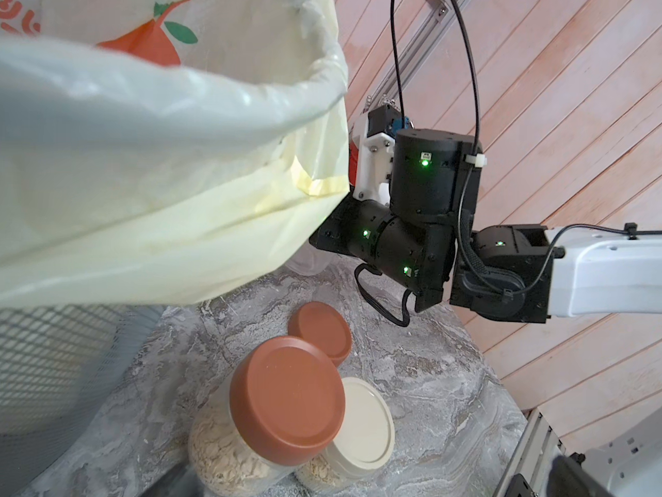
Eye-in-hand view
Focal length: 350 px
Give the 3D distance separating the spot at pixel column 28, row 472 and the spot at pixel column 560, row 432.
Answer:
80 centimetres
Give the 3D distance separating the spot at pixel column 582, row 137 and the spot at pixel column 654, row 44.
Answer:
16 centimetres
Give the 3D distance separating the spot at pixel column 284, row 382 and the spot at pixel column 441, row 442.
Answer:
32 centimetres
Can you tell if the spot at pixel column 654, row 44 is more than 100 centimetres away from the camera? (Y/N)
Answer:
N
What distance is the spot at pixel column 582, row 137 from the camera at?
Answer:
59 centimetres
